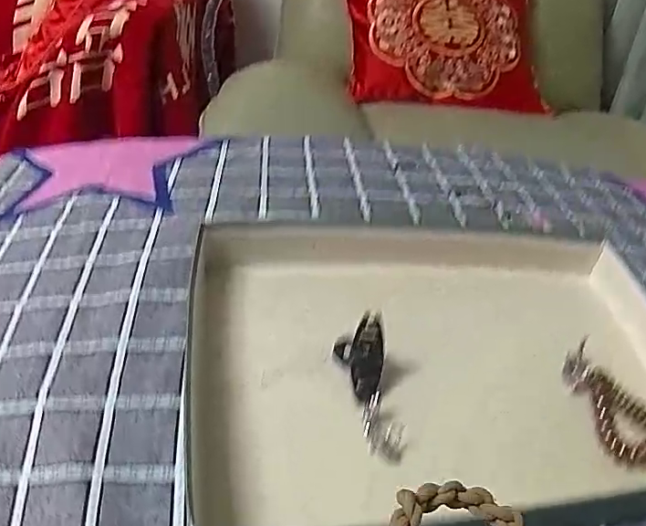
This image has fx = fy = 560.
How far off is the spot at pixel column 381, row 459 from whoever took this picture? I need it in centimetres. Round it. Approx. 25 centimetres.
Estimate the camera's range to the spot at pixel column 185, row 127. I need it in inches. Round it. Approx. 36 inches.
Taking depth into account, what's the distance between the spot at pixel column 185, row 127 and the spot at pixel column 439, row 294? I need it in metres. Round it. Approx. 0.67 metres.
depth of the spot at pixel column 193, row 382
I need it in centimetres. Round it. Approx. 26 centimetres.
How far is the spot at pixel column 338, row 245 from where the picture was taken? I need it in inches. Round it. Approx. 14 inches.
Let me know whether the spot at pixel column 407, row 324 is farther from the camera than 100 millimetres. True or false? True.
